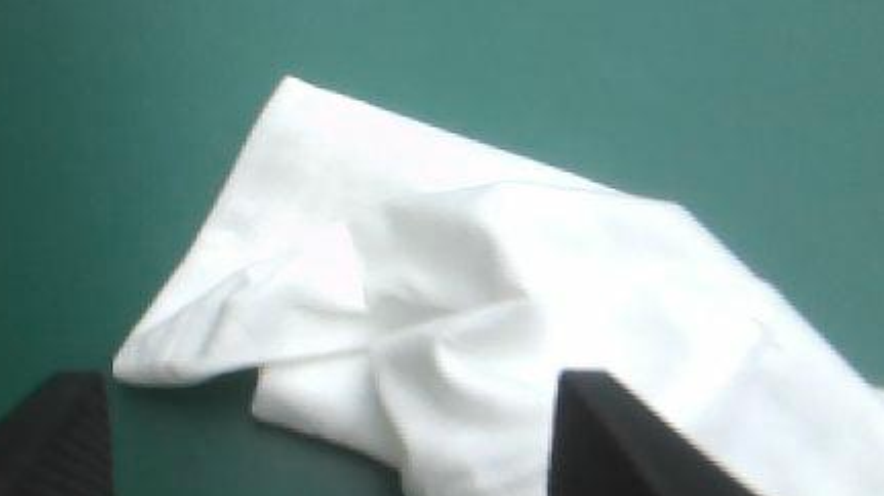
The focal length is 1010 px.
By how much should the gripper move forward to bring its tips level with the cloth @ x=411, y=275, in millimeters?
About 121mm, forward only.
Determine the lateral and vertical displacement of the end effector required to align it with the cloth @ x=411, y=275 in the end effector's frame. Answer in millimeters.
It's 20mm right and 38mm down.
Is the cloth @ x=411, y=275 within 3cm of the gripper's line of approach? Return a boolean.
false
